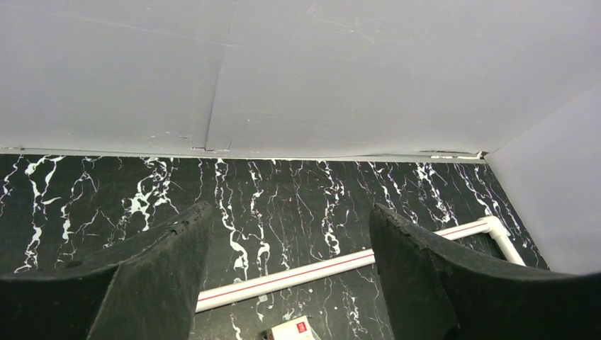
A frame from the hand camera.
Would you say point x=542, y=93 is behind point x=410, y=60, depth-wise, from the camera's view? Yes
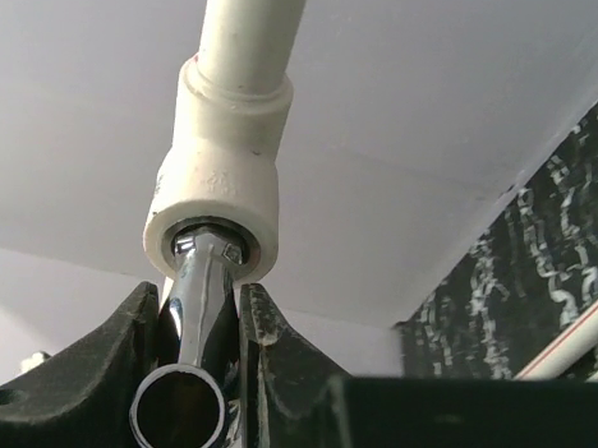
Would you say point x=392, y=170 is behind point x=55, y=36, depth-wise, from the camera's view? Yes
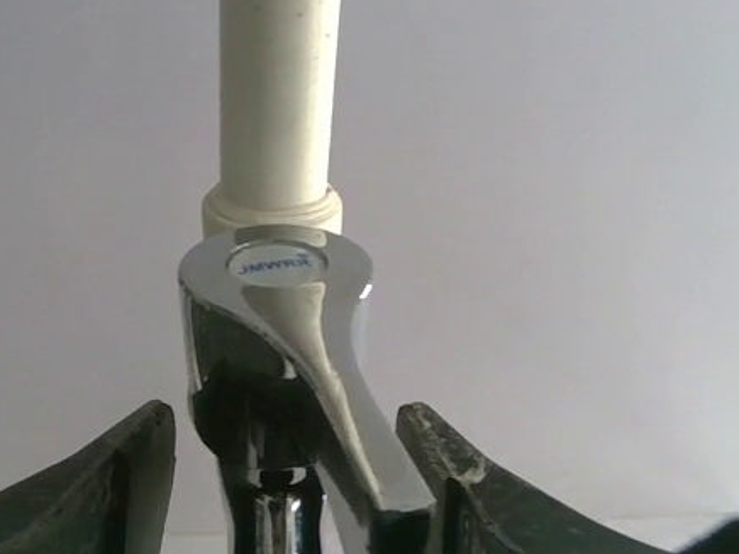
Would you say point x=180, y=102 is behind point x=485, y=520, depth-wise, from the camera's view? Yes
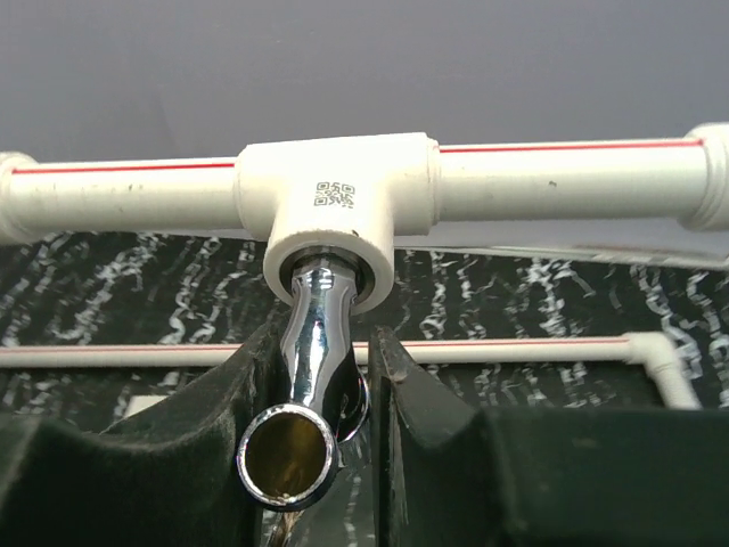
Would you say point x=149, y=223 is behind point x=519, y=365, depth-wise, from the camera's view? No
